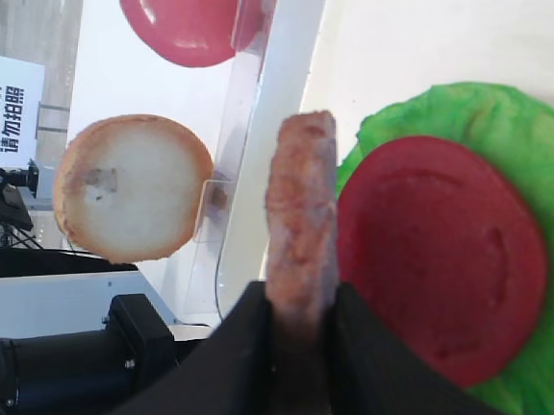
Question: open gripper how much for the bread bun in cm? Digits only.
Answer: 8.4

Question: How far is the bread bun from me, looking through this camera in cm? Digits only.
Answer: 28.0

